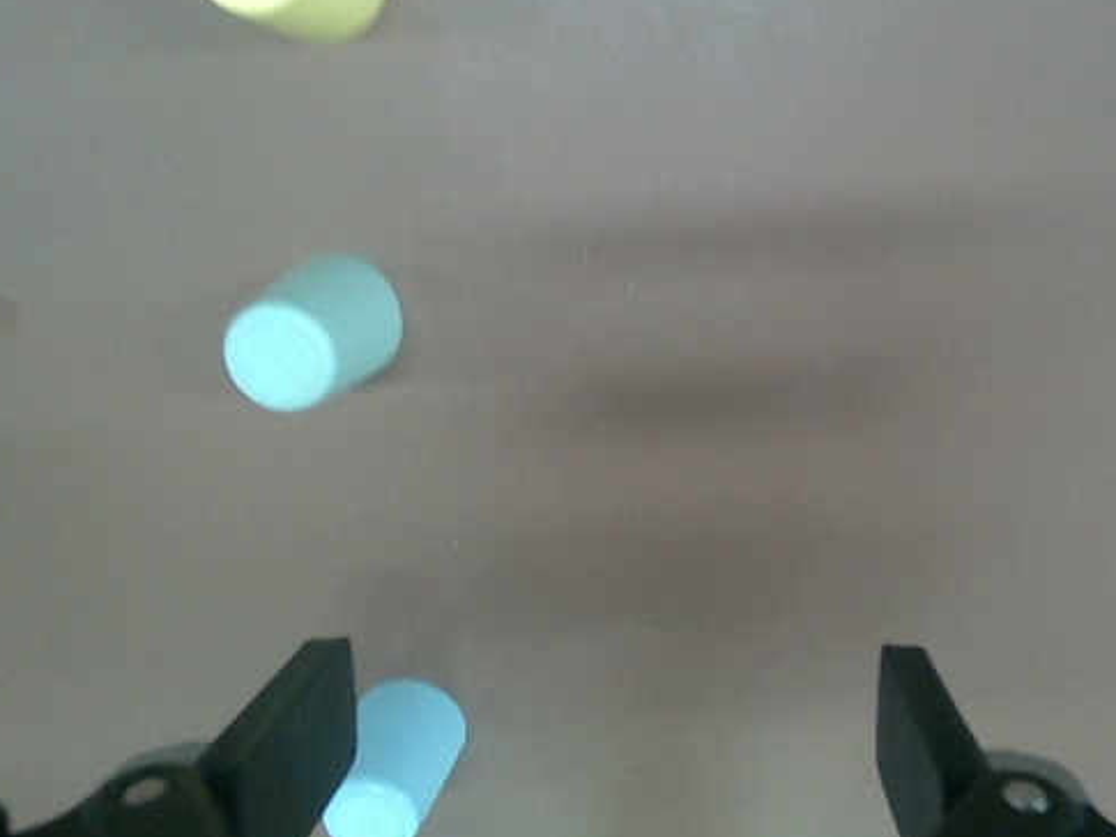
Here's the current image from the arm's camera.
The width of the light blue cup at column 323, row 327 is 100mm.
The z-distance from the camera to the light blue cup at column 323, row 327 is 442mm.
